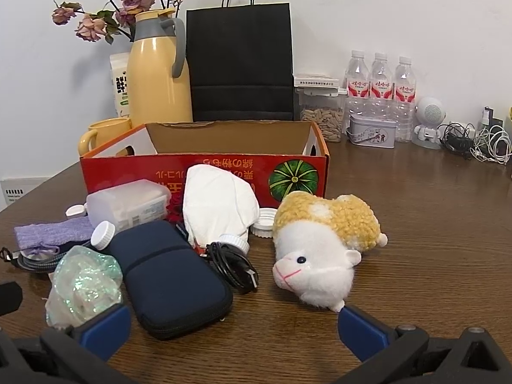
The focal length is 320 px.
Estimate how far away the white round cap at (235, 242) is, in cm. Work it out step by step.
True size: about 2.8 cm
Opposite edges: (221, 235), (249, 249)
Size in the image = sqrt((249 - 221)^2 + (249 - 235)^2) = 31 px
Distance = focal length * true size / size in the image = 320 * 2.8 / 31 = 28.9 cm
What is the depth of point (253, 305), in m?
0.249
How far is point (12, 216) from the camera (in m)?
0.425
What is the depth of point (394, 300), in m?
0.242
